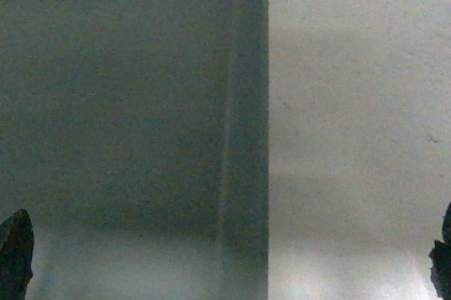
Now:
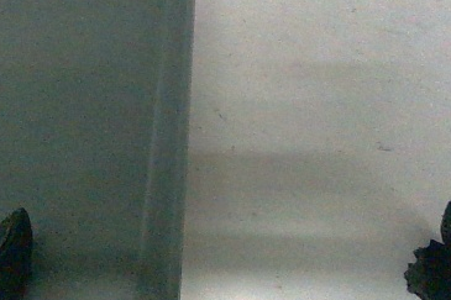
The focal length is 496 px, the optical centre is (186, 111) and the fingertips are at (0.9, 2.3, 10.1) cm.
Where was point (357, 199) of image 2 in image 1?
[409, 184]
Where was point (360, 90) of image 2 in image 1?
[411, 88]
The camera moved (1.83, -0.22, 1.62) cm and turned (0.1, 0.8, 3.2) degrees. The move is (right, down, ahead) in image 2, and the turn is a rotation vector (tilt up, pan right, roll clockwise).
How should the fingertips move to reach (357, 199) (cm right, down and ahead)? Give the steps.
Match in image 1: (409, 184)
Lens distortion: small
With the camera's turn undone = (409, 184) rotated by (-0.1, -0.8, -3.2) degrees = (404, 172)
Disparity in x = 404 - 357 = 47 px
Pixels from centre = 404 - 186 = 218 px
Depth = (focal length * move right - pixels from centre * move ahead) / disparity = (496 * 1.83 - 218 * 1.62) / 47 = (907.68 - 353.16) / 47 = 554.52 / 47 = 11.8 cm
Right of the camera = (x - centre x) * depth / focal length = (357 - 186) * 11.8 / 496 = 4.1 cm
Down from the camera = (y - centre y) * depth / focal length = (199 - 111) * 11.8 / 496 = 2.1 cm
From the fingertips = (right, down, depth) - fingertips = (4.1, 2.1, 11.8) - (0.9, 2.3, 10.1) = (3.2, -0.2, 1.7) cm
Between the fingers? no
